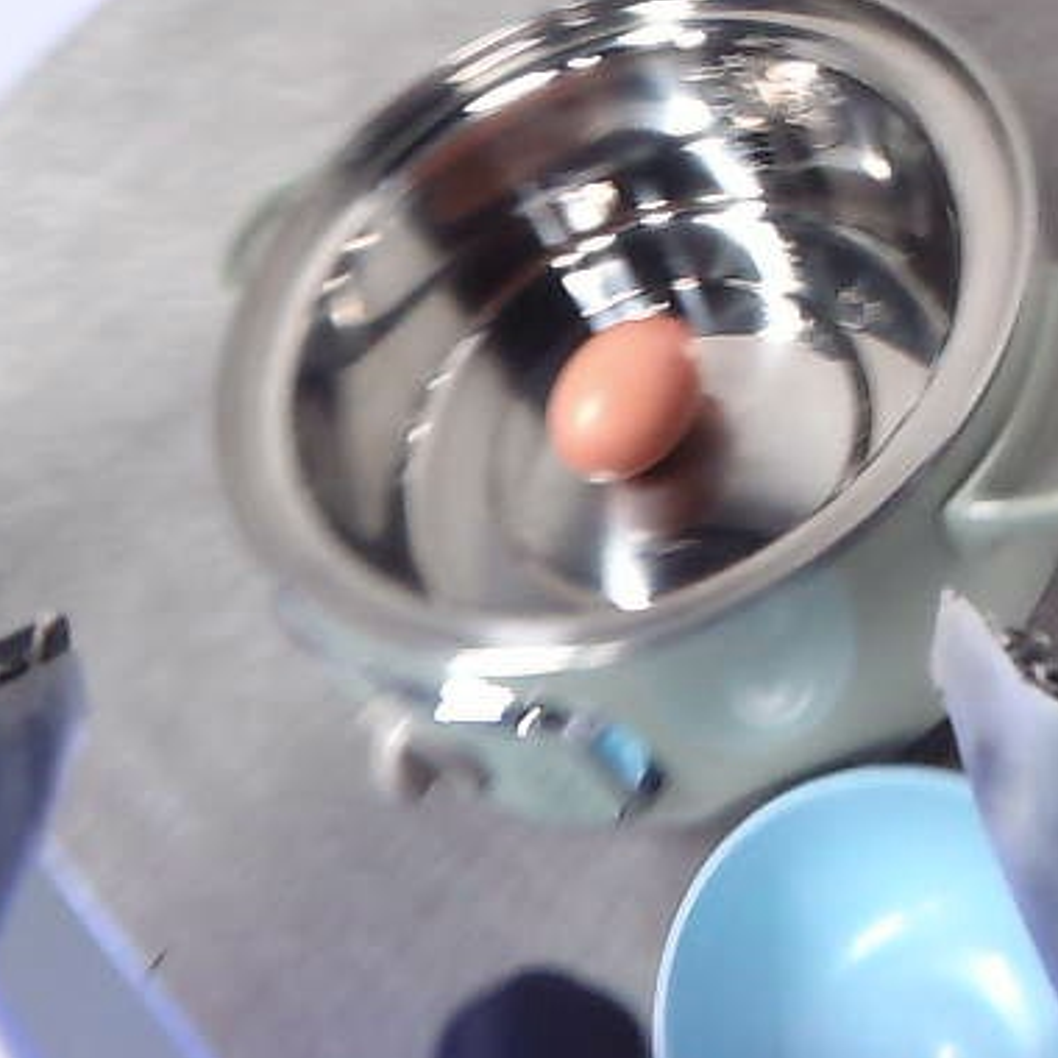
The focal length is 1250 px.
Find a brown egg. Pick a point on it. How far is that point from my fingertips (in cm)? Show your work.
Where the fingertips would meet: pixel (522, 650), depth ≈ 13.4 cm
Brown egg: pixel (622, 410), depth ≈ 38.2 cm
Forward = object depth - fingertip depth = 38.2 - 13.4 = 24.8 cm
Right of the fingertips ≈ 3.0 cm
Down from the fingertips ≈ -2.5 cm
Total distance = sqrt(forward^2 + right^2 + down^2) = sqrt(24.8^2 + 3.0^2 + (-2.5)^2) = 25.1 cm
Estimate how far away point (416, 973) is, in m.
0.401
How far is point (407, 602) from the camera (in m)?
0.324
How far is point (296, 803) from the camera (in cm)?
45.2
